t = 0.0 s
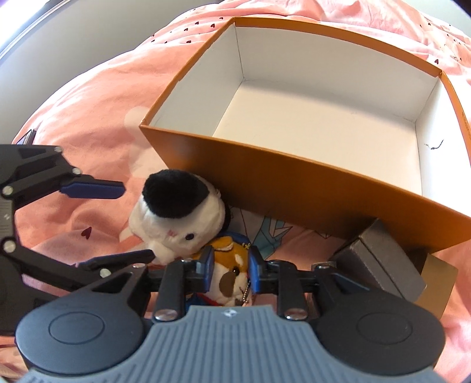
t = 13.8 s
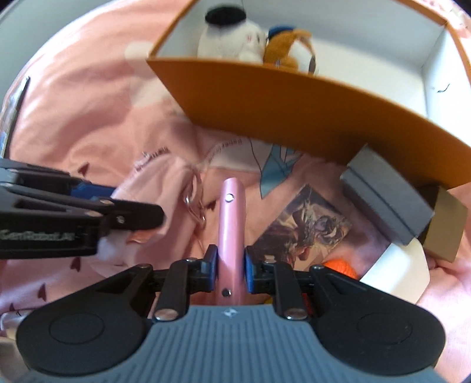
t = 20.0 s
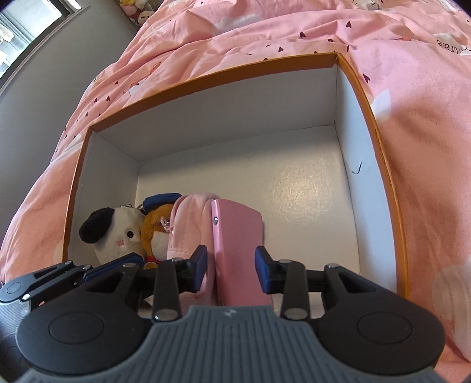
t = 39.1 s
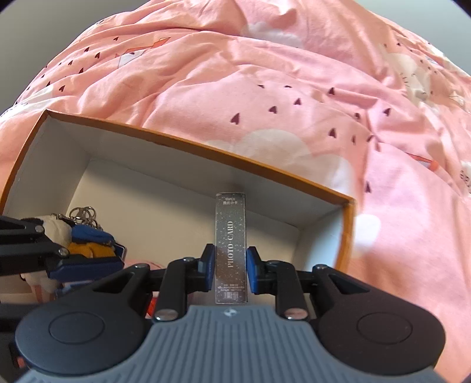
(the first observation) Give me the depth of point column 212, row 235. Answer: 7 inches
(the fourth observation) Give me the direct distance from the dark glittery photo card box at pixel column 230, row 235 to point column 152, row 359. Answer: 4 inches
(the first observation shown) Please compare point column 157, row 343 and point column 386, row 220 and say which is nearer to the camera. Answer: point column 157, row 343
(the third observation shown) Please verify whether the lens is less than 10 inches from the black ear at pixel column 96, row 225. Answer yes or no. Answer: yes
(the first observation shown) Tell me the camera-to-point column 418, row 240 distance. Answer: 5 inches
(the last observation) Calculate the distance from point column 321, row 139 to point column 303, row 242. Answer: 4 inches
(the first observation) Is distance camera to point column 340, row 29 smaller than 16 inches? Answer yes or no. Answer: yes
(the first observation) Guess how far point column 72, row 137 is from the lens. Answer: 7 inches
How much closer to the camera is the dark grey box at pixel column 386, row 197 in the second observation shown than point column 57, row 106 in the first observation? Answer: 2 inches
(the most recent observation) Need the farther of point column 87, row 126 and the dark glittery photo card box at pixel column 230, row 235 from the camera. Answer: point column 87, row 126
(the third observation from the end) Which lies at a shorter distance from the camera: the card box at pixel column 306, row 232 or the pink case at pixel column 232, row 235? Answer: the pink case
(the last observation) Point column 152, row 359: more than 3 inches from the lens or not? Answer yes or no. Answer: no
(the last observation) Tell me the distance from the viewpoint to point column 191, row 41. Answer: 12 inches
